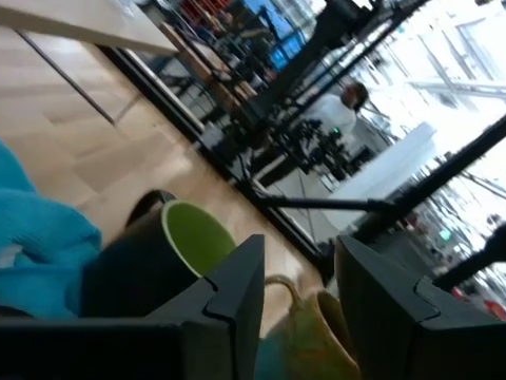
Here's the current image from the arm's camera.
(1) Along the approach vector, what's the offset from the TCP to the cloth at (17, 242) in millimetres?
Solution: 94 mm from the fingertips.
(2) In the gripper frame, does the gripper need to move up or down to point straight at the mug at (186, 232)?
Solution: Move the gripper down.
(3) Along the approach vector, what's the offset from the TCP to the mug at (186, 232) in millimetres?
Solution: 171 mm from the fingertips.
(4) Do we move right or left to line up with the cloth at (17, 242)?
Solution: It's left for the cloth at (17, 242).
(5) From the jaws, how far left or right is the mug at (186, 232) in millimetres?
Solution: From here, 88 mm to the left.
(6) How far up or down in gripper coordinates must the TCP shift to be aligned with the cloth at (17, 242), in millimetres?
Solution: It's 48 mm down.
